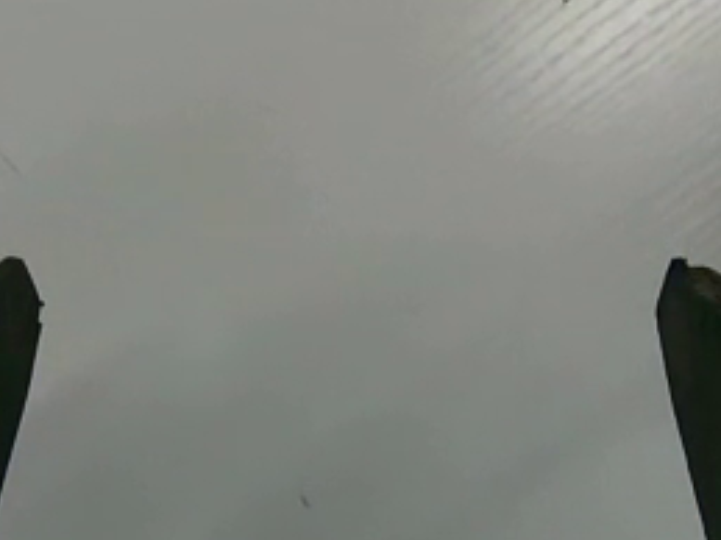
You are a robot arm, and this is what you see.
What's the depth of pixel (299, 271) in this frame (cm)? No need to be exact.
Roughly 32 cm from the viewpoint.
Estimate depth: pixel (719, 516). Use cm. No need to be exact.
Roughly 13 cm.
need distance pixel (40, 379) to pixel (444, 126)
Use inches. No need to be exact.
The distance is about 6 in.
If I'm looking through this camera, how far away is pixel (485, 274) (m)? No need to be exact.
Roughly 0.32 m from the viewpoint.
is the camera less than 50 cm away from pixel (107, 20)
yes
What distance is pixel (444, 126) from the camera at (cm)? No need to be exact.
I'd say 31 cm.
